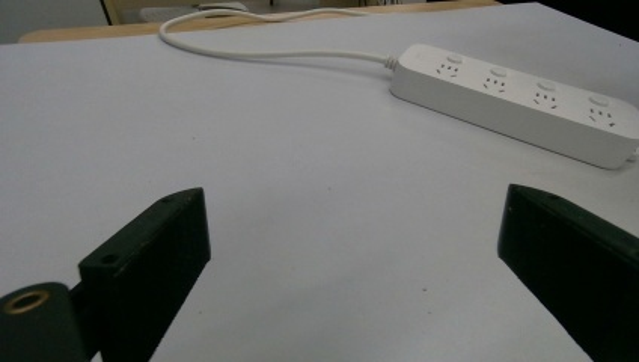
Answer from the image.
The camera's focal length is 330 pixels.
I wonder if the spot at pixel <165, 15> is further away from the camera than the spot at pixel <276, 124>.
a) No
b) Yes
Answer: b
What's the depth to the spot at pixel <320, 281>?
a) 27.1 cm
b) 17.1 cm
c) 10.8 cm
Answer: b
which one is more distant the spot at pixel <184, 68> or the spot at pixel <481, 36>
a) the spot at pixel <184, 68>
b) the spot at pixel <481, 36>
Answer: b
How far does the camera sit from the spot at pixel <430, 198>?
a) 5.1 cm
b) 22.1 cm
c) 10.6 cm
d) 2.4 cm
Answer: b
